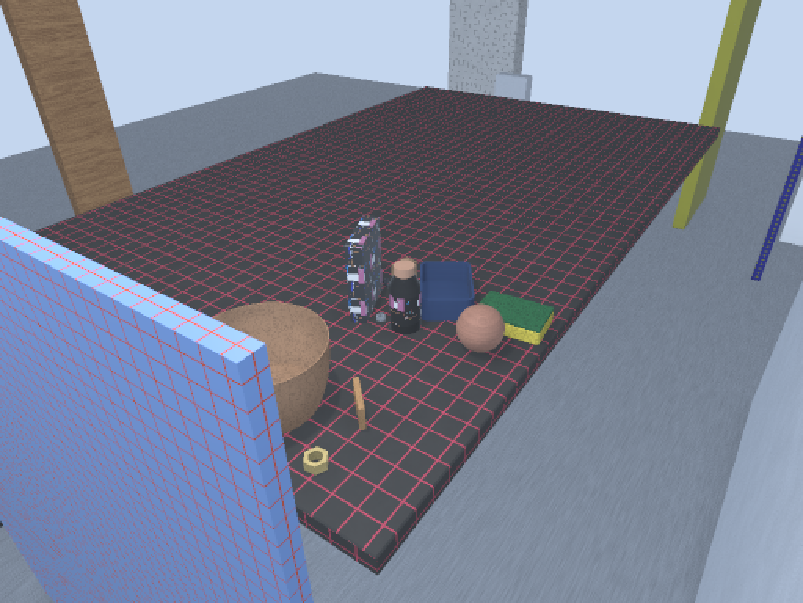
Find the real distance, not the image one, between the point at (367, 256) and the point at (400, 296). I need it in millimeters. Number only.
79
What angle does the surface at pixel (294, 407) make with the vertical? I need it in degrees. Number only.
11
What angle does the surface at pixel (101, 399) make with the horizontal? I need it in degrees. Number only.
90
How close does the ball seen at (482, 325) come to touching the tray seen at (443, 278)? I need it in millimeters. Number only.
33
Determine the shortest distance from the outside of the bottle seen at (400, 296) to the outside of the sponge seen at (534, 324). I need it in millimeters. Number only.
77
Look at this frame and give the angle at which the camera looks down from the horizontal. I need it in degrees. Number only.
33
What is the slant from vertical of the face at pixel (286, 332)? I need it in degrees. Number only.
10
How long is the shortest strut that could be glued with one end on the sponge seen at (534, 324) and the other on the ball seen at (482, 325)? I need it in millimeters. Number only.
8
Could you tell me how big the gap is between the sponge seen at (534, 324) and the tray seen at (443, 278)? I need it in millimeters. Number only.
8
